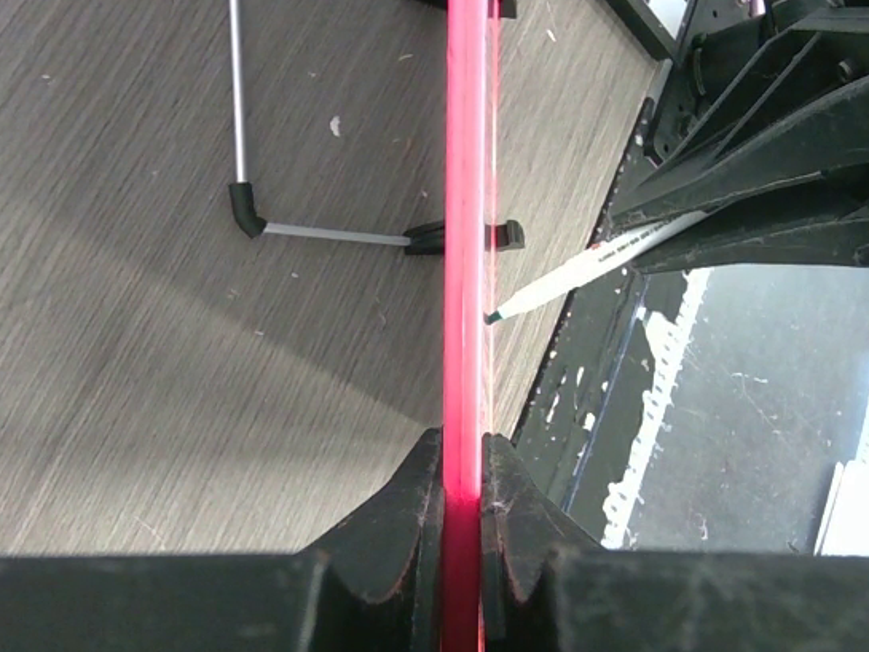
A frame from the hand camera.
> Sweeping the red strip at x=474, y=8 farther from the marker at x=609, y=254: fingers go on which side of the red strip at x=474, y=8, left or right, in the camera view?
Right.
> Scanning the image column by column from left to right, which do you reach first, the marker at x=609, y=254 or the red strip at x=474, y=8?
The red strip.
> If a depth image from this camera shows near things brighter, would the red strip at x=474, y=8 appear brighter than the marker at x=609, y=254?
Yes.
